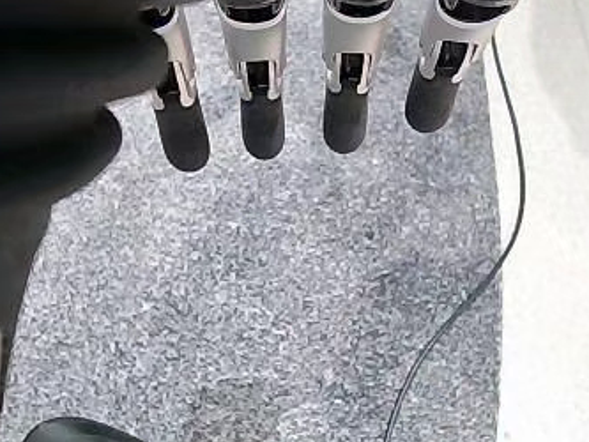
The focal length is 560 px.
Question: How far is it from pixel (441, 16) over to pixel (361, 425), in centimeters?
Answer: approx. 44 cm

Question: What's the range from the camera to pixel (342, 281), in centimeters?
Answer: approx. 57 cm

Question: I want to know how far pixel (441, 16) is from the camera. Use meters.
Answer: approx. 0.14 m

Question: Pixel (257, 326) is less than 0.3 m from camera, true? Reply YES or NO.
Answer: NO

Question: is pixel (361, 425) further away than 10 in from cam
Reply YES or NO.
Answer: YES

